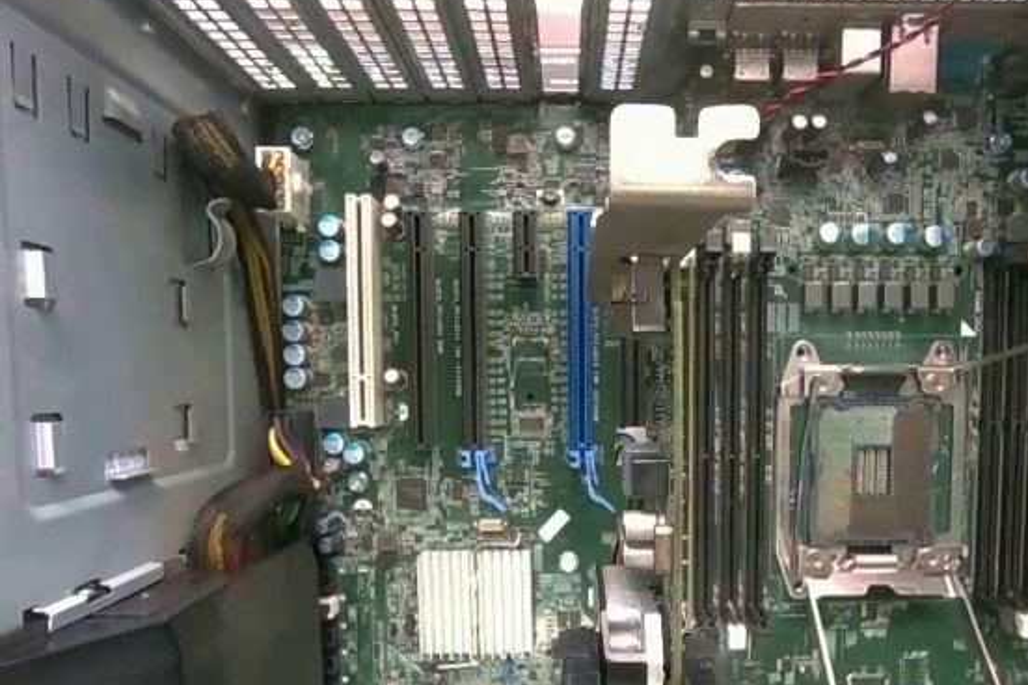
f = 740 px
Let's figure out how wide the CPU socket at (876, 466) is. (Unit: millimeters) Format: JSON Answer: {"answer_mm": 77}
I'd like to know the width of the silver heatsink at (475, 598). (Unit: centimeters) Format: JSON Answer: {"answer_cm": 4.4}
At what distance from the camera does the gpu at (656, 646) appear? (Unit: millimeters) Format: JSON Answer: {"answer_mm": 135}
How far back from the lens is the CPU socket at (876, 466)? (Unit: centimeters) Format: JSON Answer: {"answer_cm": 29.2}
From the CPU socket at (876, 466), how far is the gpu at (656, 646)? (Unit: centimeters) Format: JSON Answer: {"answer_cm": 18.8}
